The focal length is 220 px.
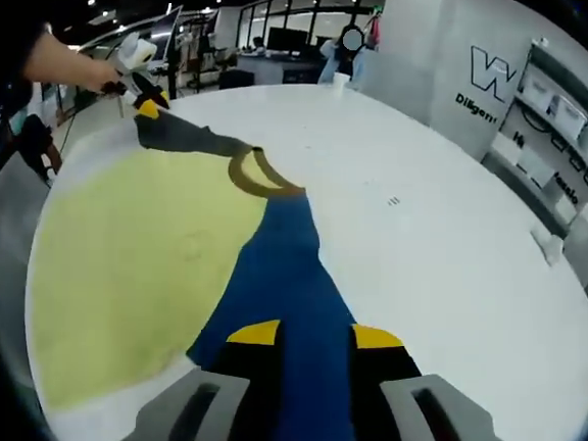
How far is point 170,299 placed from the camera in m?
0.158

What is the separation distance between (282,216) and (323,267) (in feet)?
0.240

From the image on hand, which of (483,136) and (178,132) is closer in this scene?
(178,132)

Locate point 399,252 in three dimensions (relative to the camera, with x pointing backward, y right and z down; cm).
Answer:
(-22.6, 12.1, 3.7)

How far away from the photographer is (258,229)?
0.222 meters

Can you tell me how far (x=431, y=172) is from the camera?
15.16 inches

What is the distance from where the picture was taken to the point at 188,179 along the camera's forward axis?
26.9 centimetres

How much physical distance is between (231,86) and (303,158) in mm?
2654

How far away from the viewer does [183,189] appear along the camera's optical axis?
255 mm

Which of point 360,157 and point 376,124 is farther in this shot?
point 376,124

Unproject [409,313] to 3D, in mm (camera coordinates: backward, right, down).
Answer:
(-174, 110, 91)

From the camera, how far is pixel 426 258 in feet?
0.731

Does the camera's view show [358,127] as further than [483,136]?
No

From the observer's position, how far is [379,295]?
0.613ft

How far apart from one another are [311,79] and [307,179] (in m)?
2.212

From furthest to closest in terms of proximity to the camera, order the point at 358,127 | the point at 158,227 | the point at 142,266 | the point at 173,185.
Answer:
the point at 358,127 > the point at 173,185 > the point at 158,227 > the point at 142,266

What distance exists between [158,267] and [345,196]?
23.9 cm

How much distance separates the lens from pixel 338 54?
5.156 ft

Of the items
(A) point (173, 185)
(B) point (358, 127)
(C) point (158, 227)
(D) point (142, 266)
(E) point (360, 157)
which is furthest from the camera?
(B) point (358, 127)

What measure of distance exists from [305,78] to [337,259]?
2303 mm

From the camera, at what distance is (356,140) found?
0.425m

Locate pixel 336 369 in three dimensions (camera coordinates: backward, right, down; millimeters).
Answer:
(-136, 30, 115)

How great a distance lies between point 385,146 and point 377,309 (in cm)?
37.3
